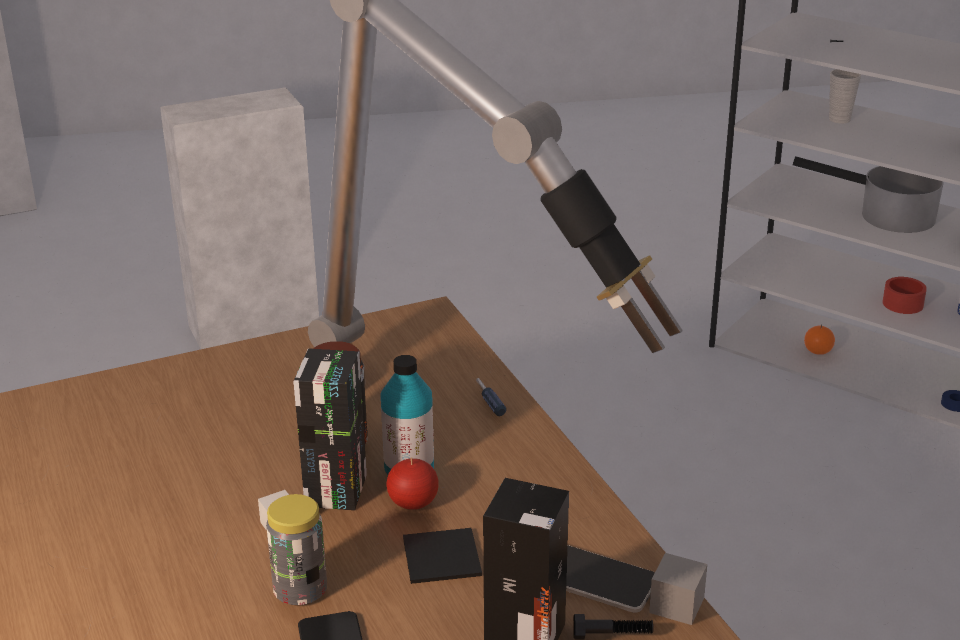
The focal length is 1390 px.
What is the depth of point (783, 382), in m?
3.338
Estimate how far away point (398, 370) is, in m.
1.777
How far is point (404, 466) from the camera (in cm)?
176.6
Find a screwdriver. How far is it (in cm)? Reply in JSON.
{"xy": [492, 399], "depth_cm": 197.6}
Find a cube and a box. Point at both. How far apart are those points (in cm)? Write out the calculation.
Cube: at (678, 588), depth ≈ 158.1 cm
Box: at (331, 427), depth ≈ 172.4 cm
Difference in the image plane ≈ 44.4 cm
Depth difference = 172.4 - 158.1 = 14.3 cm
Total distance = √(difference in the image plane² + depth difference²) = √(44.4² + 14.3²) = 46.6 cm
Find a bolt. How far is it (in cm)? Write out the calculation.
Pixel: (608, 626)
Edges: (573, 626), (652, 626)
Apparent size = 652 - 573 = 79 px
Physical size ≈ 9.0 cm
Distance from the camera = focal length × physical size / apparent size = 1390 × 9.0 / 79 = 158.4 cm
